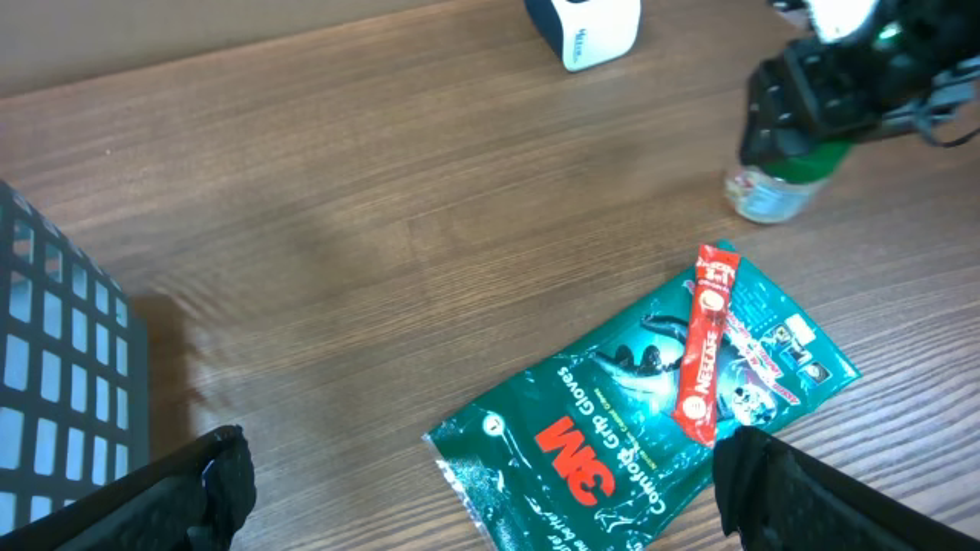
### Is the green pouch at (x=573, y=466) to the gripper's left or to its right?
right

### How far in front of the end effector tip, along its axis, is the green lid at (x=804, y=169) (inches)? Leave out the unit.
11.6

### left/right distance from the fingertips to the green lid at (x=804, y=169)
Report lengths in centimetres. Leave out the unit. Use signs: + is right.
+23.3

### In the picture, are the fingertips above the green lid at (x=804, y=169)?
no

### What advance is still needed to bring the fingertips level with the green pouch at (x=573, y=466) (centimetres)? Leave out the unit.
16.9

